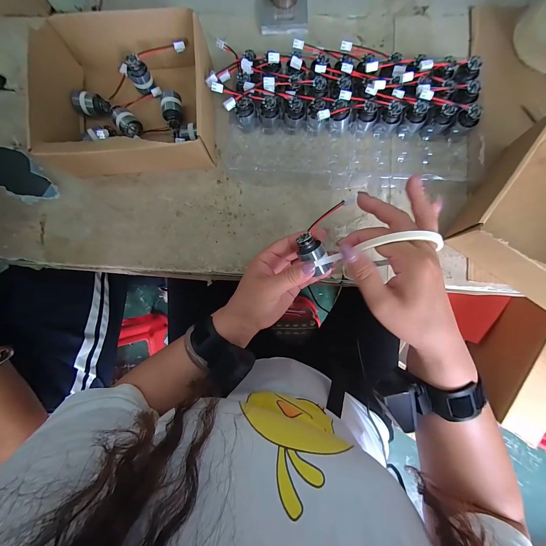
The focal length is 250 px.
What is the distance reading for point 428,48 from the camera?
0.37m

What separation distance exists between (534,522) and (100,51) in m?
1.79

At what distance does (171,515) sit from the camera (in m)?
0.16

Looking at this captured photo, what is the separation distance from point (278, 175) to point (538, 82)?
15.24 inches

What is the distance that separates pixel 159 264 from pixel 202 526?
285 mm

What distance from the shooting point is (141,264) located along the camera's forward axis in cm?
35.8

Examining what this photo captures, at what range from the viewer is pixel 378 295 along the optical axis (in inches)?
8.44

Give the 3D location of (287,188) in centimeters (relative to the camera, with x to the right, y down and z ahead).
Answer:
(2.0, -12.1, 36.2)

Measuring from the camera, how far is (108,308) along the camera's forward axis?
0.54 metres

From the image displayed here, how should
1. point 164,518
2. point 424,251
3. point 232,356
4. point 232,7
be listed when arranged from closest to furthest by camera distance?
1. point 164,518
2. point 424,251
3. point 232,356
4. point 232,7

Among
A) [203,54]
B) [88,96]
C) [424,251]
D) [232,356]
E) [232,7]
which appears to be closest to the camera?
[424,251]

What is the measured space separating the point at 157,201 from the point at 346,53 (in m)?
0.33

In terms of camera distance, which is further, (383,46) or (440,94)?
(383,46)

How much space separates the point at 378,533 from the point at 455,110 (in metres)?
0.44

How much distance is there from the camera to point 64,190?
0.37 meters

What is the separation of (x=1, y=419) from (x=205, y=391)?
0.896ft

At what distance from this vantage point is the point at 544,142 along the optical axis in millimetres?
322

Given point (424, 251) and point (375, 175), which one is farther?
point (375, 175)

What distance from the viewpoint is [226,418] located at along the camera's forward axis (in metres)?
0.22

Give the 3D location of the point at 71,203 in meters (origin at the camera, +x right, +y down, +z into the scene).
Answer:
(-0.297, -0.101, 0.372)

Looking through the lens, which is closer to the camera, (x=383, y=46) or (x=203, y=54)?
(x=203, y=54)

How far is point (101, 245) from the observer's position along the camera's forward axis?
0.36 meters

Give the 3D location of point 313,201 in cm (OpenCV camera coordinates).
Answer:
(5.7, -10.1, 35.8)
